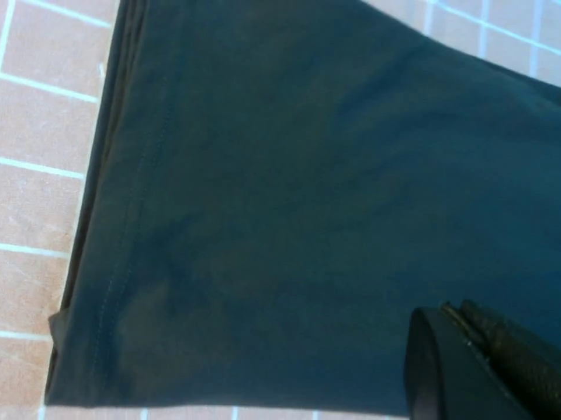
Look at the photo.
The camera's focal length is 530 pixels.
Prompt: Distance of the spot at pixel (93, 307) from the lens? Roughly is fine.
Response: 245 millimetres

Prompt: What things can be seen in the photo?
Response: Dark folded cloth, tiled surface, black gripper

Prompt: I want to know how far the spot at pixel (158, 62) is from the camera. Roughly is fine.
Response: 273 millimetres

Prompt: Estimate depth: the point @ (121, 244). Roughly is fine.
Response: 253 millimetres

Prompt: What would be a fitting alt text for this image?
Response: A dark piece of fabric lies folded on a tiled surface beside part of a black gripper.

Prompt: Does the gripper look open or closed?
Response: It is hard to tell, because only part of the gripper shows at the corner of the photo.

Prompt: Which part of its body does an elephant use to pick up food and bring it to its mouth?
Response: An elephant uses its trunk to pick up food.

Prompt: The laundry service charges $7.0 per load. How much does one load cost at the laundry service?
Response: $7.0

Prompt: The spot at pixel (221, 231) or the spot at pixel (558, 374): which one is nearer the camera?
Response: the spot at pixel (558, 374)

